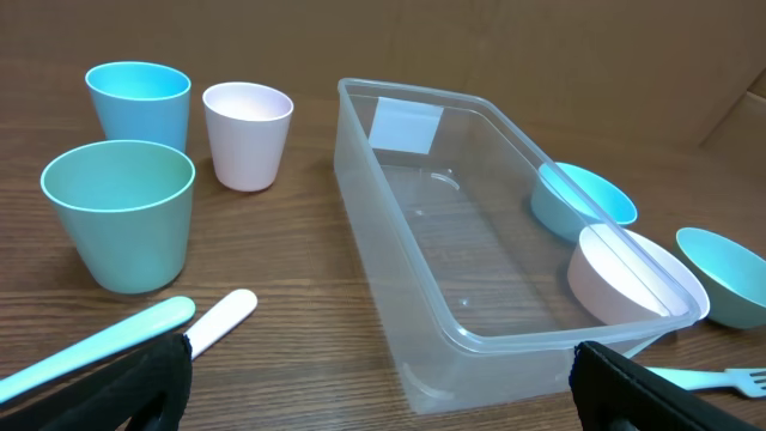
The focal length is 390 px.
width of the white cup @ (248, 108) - 6.4 centimeters.
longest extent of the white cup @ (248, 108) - 10.2 centimeters.
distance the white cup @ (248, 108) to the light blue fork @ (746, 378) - 51.5 centimeters.
